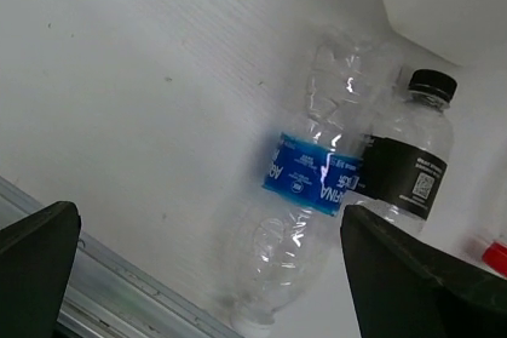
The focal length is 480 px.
Would turning the camera left swing it away from or toward the black label at 401,175? Away from
Assuming x increases rightward, does the white QR code at 422,185 have a larger x-coordinate than the image's centre pixel? Yes
If the gripper must move away from the black label at 401,175, should it shift right or left in this view? Left
If you had to point to where the bottle at 409,147 is, would you point left or right of centre? Right
